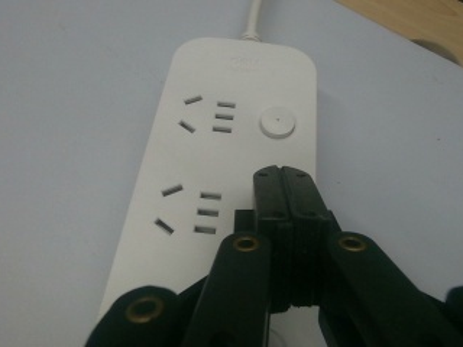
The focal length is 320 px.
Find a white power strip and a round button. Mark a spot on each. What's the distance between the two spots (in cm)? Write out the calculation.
White power strip: pixel (235, 126), depth ≈ 12.9 cm
Round button: pixel (277, 123), depth ≈ 12.9 cm
Offset in the image plane ≈ 1.7 cm
Depth offset = 12.9 - 12.9 = 0.0 cm
Straight-line distance = sqrt(offset in the image plane^2 + depth offset^2) = sqrt(1.7^2 + 0.0^2) = 1.7 cm
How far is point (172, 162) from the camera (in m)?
0.120
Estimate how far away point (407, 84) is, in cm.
18.7
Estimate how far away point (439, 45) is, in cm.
23.0
